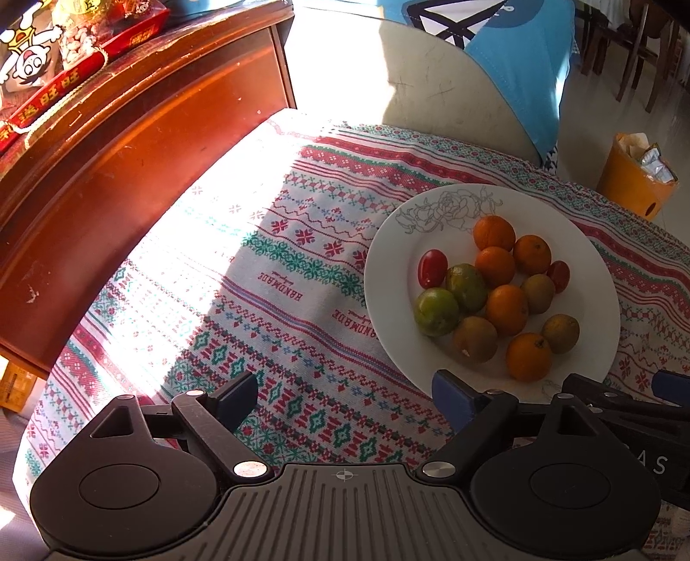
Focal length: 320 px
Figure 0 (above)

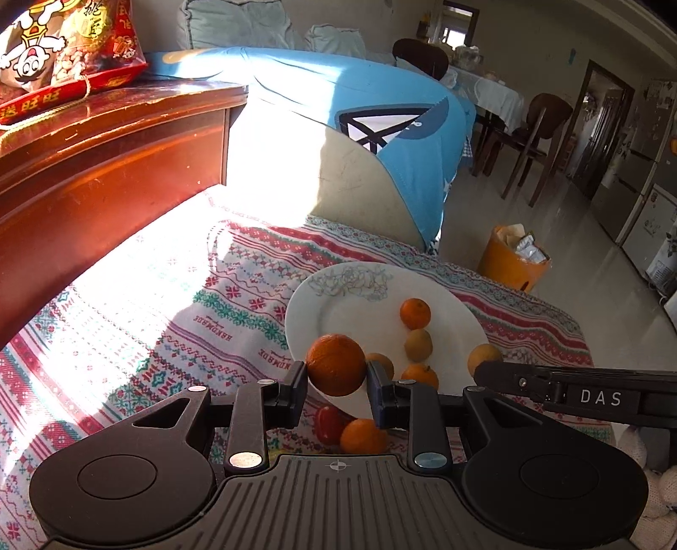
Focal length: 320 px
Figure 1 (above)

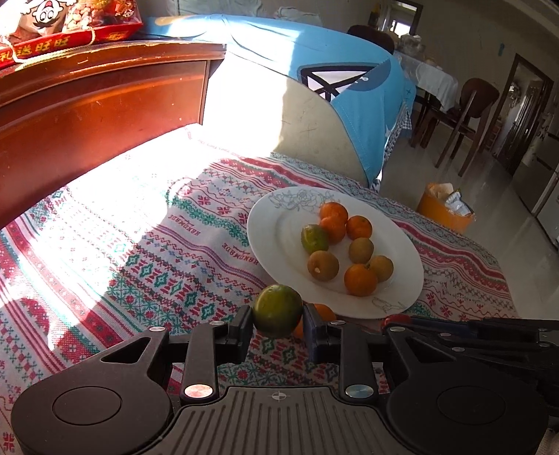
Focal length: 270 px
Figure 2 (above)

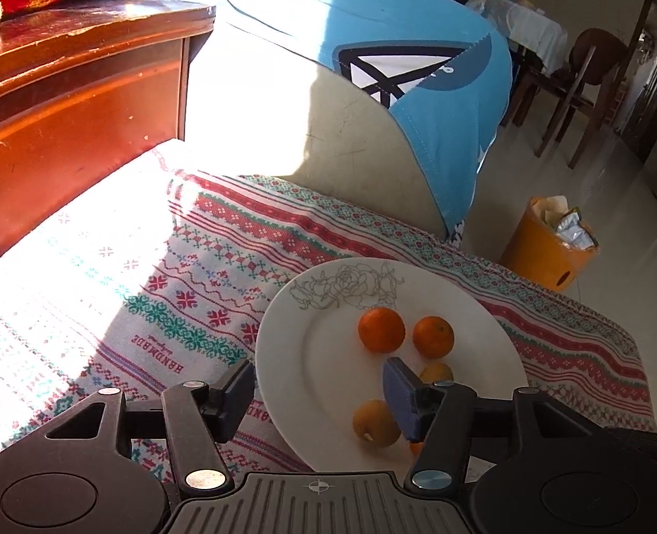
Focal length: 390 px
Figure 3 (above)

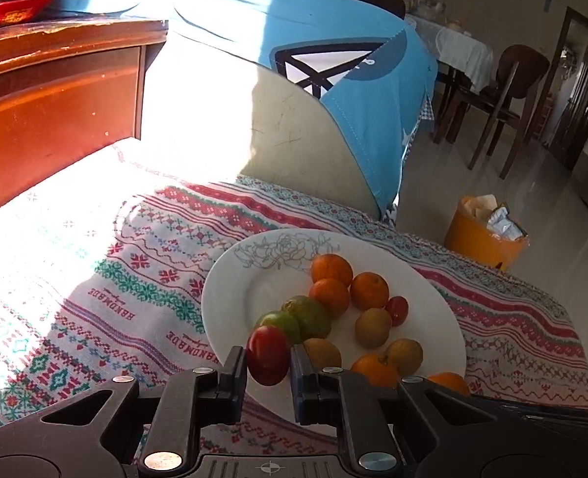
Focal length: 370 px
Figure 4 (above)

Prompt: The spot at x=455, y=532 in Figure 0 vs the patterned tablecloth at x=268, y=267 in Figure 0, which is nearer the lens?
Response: spot at x=455, y=532 in Figure 0

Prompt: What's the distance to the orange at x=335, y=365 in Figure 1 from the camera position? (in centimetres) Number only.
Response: 13

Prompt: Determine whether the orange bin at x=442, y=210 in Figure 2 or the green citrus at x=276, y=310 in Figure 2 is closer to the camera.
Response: green citrus

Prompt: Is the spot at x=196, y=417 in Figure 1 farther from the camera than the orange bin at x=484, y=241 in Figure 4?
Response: No.

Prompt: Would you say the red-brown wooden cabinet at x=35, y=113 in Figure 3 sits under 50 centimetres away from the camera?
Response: Yes.

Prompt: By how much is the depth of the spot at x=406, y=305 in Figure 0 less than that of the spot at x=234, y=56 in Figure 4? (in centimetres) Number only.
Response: 15

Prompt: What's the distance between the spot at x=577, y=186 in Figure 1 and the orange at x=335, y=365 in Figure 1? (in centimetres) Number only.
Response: 531

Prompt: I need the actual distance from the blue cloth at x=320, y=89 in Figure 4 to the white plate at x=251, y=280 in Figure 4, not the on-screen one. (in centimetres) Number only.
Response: 21

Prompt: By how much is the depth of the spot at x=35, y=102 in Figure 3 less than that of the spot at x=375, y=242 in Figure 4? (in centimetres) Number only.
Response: 16

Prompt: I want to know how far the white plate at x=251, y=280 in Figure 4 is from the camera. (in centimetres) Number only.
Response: 27

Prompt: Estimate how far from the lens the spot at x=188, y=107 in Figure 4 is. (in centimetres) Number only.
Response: 41

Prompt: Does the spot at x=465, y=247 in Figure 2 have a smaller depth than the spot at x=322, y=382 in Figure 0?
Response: No.

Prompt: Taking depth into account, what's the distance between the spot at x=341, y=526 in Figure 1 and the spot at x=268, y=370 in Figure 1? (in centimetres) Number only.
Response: 21

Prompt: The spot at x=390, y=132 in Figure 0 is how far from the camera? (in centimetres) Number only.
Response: 32

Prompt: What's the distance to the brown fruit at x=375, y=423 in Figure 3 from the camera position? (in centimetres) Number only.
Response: 20

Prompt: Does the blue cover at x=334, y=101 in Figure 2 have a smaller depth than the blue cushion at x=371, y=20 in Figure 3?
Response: No.

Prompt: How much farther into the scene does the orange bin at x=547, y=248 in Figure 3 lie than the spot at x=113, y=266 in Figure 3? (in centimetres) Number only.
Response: 42

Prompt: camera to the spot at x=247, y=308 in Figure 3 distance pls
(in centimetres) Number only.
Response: 27

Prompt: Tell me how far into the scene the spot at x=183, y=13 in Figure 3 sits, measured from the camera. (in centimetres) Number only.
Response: 28

